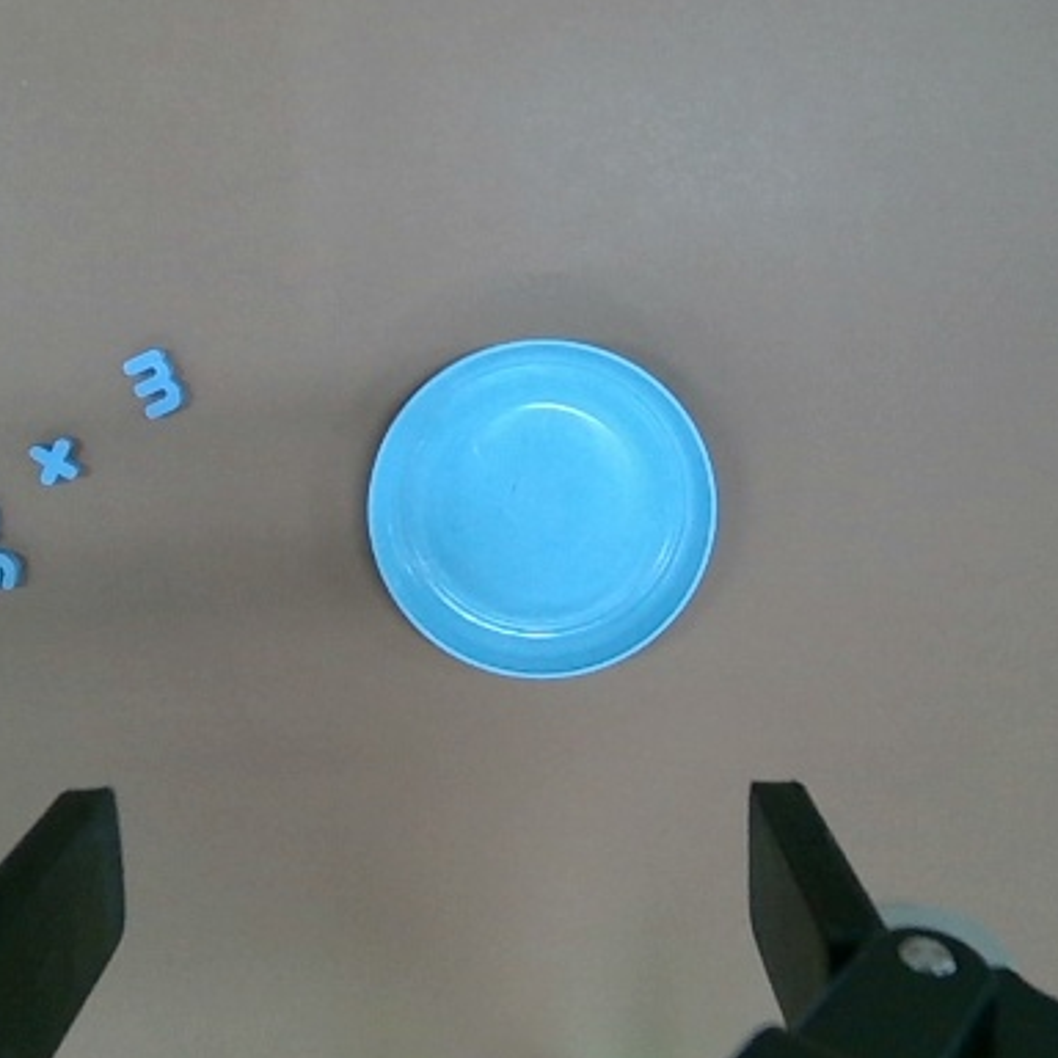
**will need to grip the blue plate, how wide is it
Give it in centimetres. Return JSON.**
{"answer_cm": 19.6}

